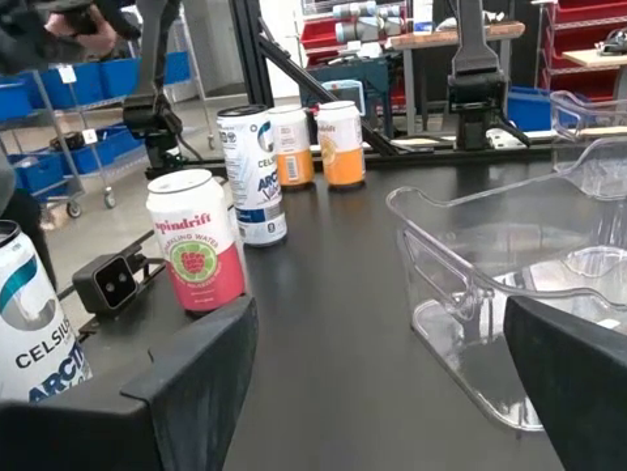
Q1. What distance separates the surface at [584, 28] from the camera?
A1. 113.1 inches

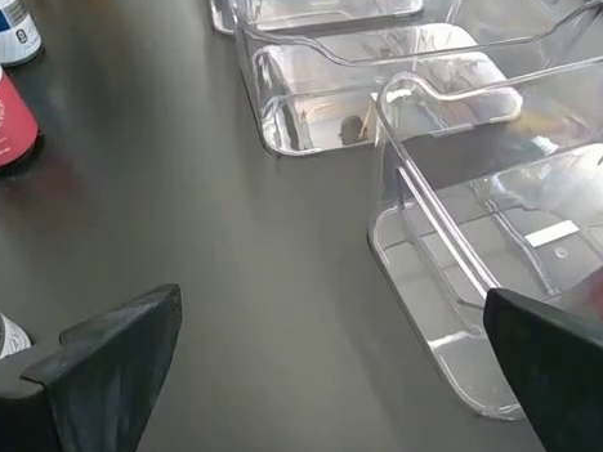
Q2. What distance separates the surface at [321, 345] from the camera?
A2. 9.6 inches

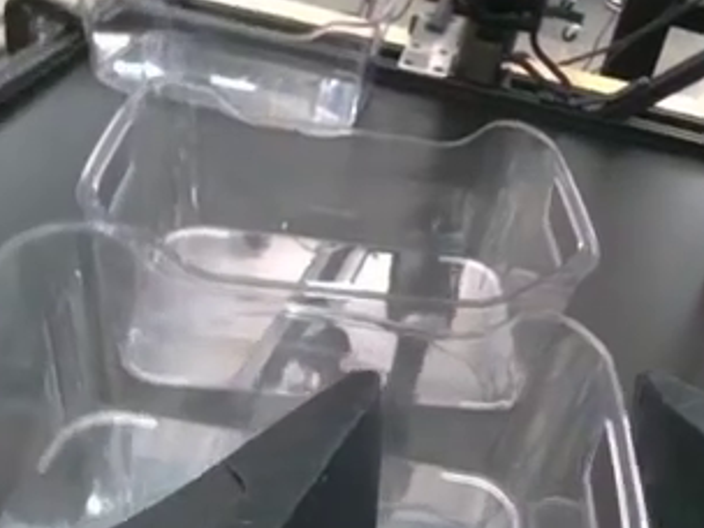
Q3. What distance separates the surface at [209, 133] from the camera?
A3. 20.9 inches

